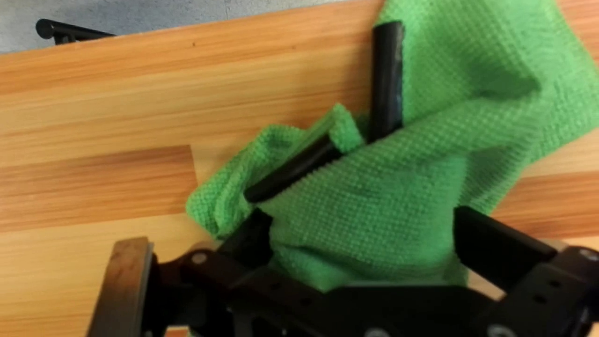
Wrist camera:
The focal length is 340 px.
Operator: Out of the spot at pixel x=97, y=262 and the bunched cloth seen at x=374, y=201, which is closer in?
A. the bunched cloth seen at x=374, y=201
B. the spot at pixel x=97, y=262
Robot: A
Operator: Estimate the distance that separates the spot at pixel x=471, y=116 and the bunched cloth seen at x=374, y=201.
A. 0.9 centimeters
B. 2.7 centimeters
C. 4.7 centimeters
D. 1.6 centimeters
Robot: C
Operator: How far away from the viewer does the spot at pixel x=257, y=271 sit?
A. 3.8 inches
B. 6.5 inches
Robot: A
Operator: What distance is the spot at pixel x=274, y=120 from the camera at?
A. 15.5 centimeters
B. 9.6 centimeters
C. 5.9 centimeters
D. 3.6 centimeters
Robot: A
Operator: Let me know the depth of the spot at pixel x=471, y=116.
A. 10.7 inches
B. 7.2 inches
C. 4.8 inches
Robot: C
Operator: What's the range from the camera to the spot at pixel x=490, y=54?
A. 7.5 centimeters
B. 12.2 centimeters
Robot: B
